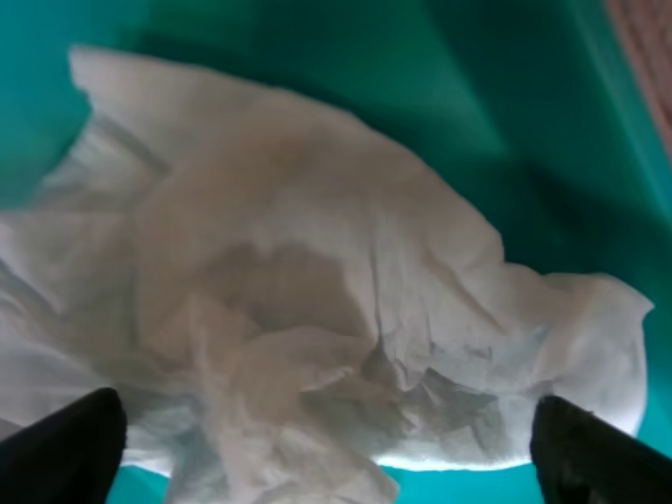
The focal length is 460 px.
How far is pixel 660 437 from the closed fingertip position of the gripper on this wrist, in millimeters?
92

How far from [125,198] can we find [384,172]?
0.04 meters

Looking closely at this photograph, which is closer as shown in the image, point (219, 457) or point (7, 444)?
point (7, 444)

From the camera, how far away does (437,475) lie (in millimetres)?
124

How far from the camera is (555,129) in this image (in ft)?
0.26

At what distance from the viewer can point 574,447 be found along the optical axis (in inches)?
3.15

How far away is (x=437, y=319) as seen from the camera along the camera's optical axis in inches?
3.35

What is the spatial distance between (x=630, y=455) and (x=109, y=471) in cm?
9.2

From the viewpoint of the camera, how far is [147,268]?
0.08 meters

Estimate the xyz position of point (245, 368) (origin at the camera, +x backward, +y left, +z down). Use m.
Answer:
(-0.085, 0.017, 0.022)

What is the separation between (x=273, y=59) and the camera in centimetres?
7.2

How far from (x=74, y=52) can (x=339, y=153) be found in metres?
0.04

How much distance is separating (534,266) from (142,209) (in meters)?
0.07

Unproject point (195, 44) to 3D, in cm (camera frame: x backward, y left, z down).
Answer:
(-7.0, 2.2, -3.2)

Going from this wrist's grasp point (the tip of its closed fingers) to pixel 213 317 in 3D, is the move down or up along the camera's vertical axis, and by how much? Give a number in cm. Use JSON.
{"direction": "up", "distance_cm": 2.2}

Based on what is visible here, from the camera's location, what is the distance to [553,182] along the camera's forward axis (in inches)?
3.27

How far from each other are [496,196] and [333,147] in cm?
3.1

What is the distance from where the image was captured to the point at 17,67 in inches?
2.79

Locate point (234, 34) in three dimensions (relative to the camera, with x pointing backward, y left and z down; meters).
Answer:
(-0.070, 0.016, -0.034)

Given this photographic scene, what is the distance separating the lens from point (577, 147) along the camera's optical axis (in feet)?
0.27

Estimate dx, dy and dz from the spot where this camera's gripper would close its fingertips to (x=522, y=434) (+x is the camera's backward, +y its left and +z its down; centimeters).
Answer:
(-0.1, -4.2, 0.5)

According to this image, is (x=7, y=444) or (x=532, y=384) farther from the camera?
(x=532, y=384)

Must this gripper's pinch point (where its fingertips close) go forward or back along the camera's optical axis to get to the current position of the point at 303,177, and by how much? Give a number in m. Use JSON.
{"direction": "back", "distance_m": 0.018}

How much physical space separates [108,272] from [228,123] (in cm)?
3.6
